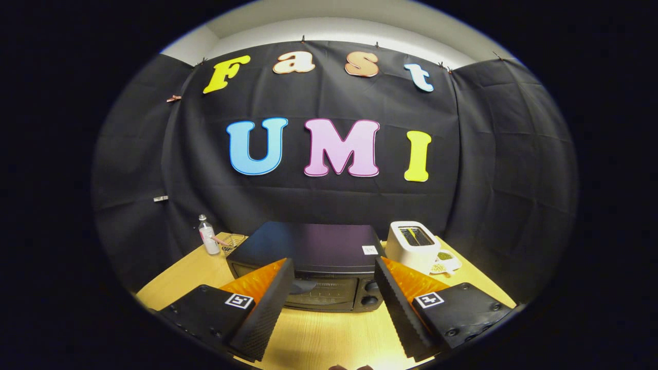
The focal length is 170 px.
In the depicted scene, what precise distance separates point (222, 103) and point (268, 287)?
3.250 feet

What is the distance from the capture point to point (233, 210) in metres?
0.737

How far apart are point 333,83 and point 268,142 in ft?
1.604

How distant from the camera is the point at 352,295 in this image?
27.1 centimetres

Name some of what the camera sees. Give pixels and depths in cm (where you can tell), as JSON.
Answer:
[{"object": "wire basket", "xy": [233, 241]}, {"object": "toaster oven", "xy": [308, 264], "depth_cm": 26.8}, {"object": "clear bottle", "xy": [208, 235]}, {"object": "wooden table", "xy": [319, 339]}, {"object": "white slot toaster", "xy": [414, 246], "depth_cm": 38.7}]

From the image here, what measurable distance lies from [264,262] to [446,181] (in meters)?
1.036

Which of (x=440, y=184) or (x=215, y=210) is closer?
(x=215, y=210)

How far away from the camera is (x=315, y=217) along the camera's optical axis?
0.798m

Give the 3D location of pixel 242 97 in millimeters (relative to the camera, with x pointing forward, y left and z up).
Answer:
(644, 479, 566)

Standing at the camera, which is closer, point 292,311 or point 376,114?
point 292,311

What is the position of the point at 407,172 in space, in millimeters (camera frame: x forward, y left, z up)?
(818, -381, 115)

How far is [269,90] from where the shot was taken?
2.181 ft

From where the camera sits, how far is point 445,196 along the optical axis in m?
0.879

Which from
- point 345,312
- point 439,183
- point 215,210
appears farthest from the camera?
point 439,183

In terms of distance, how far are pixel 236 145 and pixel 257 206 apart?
363mm

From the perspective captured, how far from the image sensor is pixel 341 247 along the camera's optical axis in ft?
1.089

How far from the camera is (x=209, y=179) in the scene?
0.680 meters

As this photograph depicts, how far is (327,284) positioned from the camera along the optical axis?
0.854 feet
